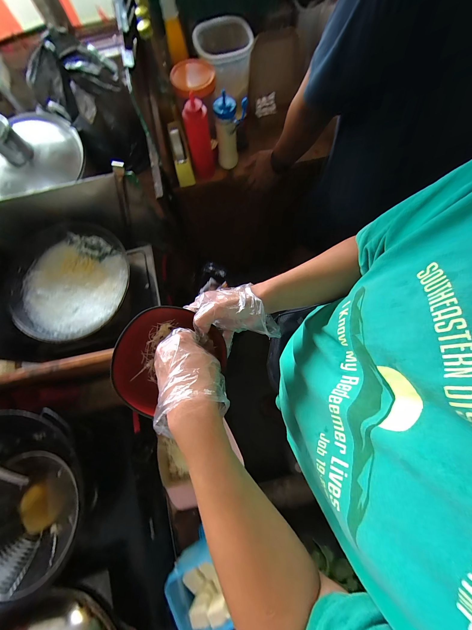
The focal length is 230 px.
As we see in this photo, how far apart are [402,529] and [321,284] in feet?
0.903

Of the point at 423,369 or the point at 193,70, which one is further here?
the point at 193,70

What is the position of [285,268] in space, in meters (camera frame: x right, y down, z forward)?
(0.262, -0.242, 1.199)

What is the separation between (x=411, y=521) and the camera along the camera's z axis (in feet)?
0.538

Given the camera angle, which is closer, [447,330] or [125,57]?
[447,330]

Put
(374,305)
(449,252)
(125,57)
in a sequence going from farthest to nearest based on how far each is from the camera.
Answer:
(125,57) → (374,305) → (449,252)

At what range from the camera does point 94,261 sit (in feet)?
2.145

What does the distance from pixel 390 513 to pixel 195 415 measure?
18.1cm

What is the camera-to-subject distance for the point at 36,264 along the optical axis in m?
0.649

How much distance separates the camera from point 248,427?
4.392ft

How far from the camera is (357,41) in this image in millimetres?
332

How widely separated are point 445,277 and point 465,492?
154mm

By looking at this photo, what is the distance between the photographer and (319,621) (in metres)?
0.195

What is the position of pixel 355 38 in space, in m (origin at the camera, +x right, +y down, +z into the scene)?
(0.169, -0.393, 0.325)

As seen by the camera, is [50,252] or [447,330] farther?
[50,252]

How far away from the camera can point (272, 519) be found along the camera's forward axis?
25.1 centimetres

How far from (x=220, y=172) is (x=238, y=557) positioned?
3.091 ft

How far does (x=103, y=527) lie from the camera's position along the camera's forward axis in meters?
0.562

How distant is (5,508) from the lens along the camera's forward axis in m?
0.505

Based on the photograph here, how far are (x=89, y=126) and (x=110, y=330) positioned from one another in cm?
59.8

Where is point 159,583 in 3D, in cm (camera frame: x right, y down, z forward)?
(-18.7, 65.2, 55.6)

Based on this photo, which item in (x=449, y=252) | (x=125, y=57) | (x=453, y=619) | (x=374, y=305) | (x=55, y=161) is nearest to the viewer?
(x=453, y=619)

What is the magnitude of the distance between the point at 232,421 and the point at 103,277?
1081mm
